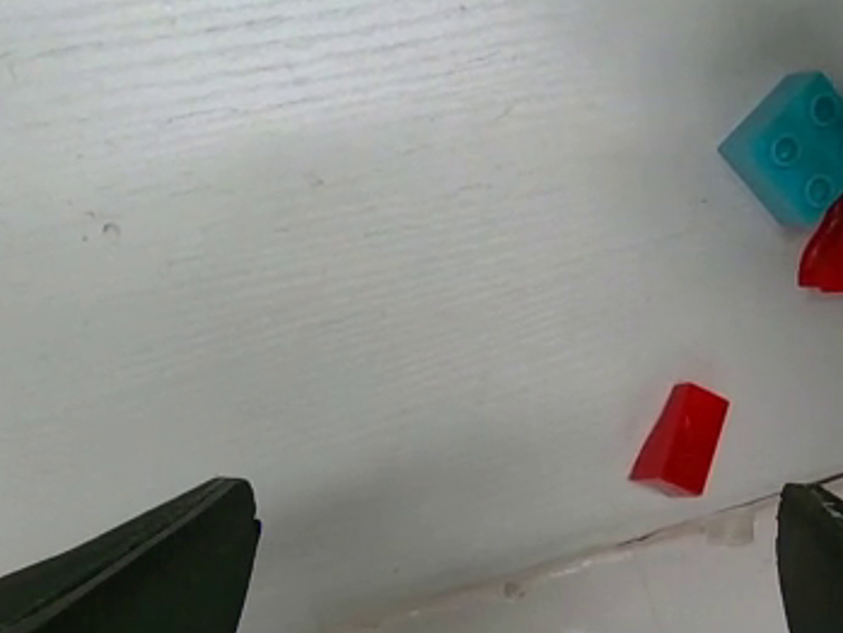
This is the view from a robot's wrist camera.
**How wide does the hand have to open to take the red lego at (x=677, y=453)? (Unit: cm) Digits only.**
2.0

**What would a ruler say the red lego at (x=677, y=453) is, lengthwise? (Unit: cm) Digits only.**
3.3

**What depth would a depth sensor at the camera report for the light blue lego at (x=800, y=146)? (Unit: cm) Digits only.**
26.7

